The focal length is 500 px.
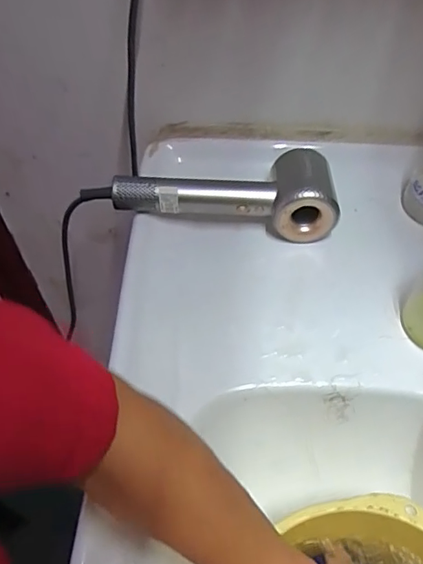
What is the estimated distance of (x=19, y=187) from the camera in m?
0.803

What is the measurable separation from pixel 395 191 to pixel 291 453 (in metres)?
0.355

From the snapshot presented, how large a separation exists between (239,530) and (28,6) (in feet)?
2.950

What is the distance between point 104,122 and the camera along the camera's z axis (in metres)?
0.688

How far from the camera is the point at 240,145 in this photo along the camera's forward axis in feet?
2.216

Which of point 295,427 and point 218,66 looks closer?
point 295,427

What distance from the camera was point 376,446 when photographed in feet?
1.682

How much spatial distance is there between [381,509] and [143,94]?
22.71 inches

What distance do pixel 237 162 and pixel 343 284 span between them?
0.222 meters

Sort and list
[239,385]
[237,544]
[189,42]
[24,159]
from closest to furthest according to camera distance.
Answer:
[237,544] < [239,385] < [189,42] < [24,159]

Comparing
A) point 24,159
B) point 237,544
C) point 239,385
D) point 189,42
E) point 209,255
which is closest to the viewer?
point 237,544

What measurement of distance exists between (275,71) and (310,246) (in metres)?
0.239

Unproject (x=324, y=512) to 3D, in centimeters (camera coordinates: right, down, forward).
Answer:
(9.7, 19.8, 41.3)

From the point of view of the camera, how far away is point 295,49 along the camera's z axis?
0.627 meters

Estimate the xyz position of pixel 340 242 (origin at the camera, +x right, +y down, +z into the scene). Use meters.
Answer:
(0.156, -0.047, 0.599)

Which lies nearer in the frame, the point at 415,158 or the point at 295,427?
the point at 295,427

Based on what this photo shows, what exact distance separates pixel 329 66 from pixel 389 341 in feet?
1.176

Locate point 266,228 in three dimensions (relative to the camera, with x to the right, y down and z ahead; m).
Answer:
(0.066, -0.062, 0.600)

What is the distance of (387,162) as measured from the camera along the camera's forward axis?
65.2 cm

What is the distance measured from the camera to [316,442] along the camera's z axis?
20.62 inches

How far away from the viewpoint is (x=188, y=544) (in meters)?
0.316

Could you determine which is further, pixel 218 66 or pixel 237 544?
pixel 218 66

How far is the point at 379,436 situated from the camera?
507 mm
